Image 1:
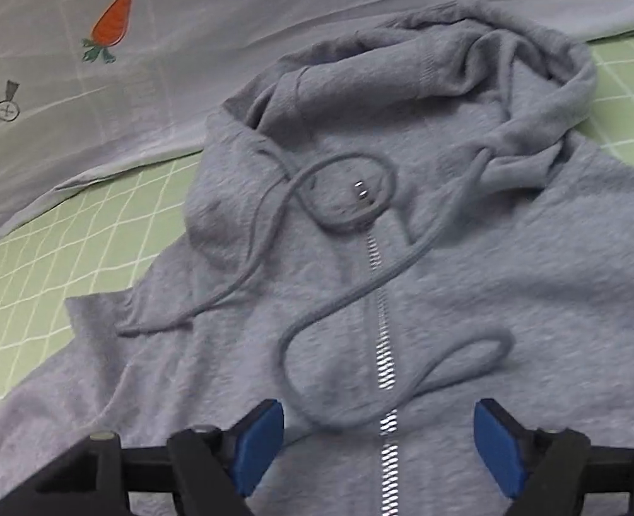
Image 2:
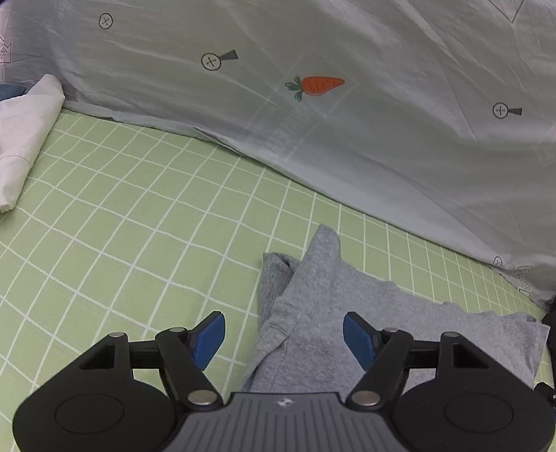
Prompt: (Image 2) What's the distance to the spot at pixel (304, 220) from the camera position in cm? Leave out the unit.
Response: 33.3

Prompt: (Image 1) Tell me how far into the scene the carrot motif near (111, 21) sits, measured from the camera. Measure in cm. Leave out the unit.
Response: 33.4

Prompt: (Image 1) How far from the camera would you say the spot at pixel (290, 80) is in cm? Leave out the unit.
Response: 28.4

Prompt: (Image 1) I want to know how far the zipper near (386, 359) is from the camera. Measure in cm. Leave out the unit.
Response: 18.3

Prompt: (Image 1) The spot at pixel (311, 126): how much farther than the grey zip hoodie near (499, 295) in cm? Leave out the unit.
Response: 11.5

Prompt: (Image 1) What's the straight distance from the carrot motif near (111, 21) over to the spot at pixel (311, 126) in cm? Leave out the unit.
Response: 21.3

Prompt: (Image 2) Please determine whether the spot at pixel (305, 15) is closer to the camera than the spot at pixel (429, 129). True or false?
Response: True.

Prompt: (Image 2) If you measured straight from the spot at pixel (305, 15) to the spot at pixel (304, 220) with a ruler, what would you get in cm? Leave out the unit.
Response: 25.3

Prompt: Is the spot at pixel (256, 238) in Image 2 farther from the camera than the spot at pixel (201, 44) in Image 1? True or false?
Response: False.

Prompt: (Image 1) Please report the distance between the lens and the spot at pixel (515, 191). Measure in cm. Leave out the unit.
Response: 20.2

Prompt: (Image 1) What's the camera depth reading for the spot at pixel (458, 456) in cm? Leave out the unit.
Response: 14.9

